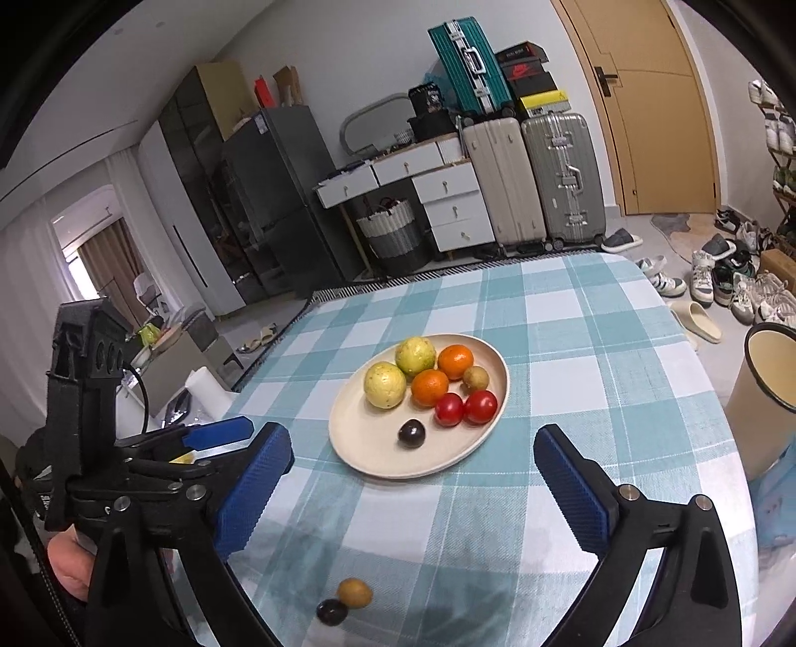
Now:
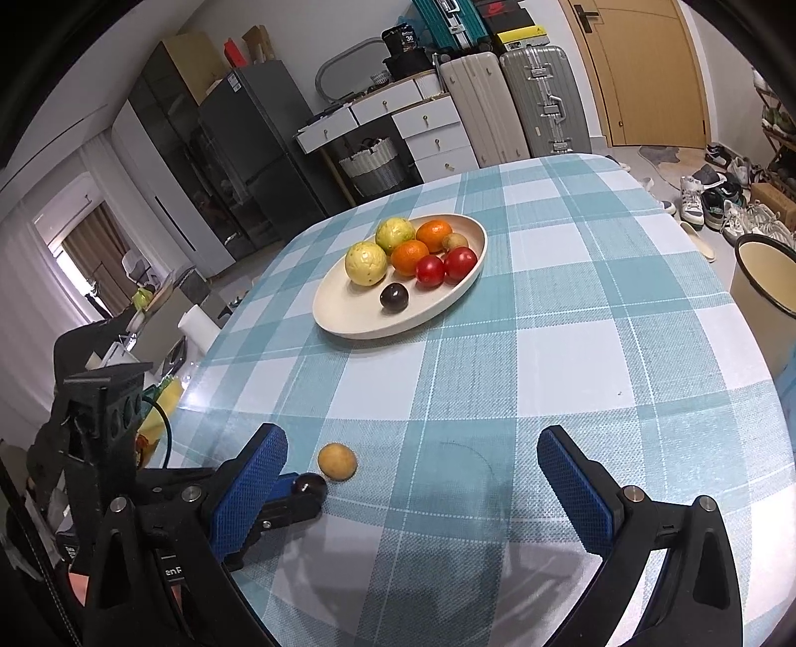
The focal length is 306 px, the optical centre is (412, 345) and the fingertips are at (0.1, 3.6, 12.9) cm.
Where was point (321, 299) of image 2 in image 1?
[337, 419]
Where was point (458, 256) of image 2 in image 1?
[480, 400]
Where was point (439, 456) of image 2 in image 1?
[449, 596]
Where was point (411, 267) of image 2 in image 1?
[430, 400]
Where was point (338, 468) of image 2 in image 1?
[357, 601]
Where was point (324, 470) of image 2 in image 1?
[344, 600]
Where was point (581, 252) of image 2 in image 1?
[598, 396]
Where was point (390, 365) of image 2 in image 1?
[405, 505]
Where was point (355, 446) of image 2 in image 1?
[372, 579]
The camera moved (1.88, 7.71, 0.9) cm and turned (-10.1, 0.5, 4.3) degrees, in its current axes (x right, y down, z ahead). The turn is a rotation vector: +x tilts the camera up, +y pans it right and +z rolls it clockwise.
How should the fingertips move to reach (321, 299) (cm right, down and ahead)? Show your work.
Match in image 1: (337, 419)
Lens distortion: small
With the camera's turn undone = (337, 419) rotated by (10.1, -0.5, -4.3) degrees = (340, 369)
Parallax in y = 369 - 299 = 70 px
Pixels from centre = 369 - 345 = 24 px
Depth = (focal length * move down - pixels from centre * move ahead) / parallax = (306 * 7.71 - 24 * 0.9) / 70 = (2359.26 - 21.6) / 70 = 2337.66 / 70 = 33.4 cm
Right of the camera ≈ -10.3 cm
Down from the camera ≈ -5.1 cm
From the fingertips = (right, down, depth) - fingertips = (-10.3, -5.1, 33.4) - (0.1, 3.6, 12.9) = (-10.4, -8.7, 20.5) cm
Is that point where the fingertips would close? no
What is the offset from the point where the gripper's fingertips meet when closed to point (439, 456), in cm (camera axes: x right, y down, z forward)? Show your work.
Match in image 1: (449, 596)
Lens distortion: too large to triangulate
Depth by eye ≈ 18.0 cm
Right of the camera ≈ 1.7 cm
Down from the camera ≈ 6.9 cm
From the fingertips = (right, down, depth) - fingertips = (1.7, 6.9, 18.0) - (0.1, 3.6, 12.9) = (1.6, 3.3, 5.1) cm
Is that point where the fingertips would close? no
